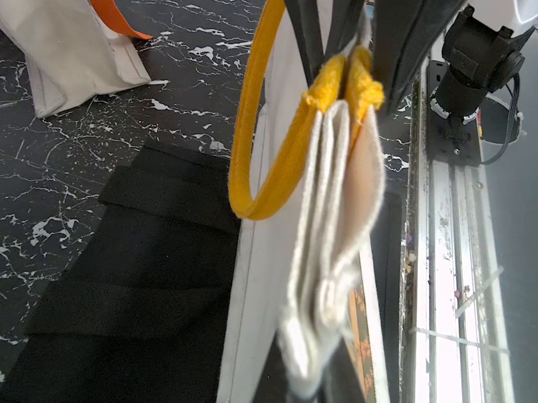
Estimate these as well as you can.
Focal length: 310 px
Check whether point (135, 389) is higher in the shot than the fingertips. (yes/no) no
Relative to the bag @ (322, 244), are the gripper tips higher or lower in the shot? lower
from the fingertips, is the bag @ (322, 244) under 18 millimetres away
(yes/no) no
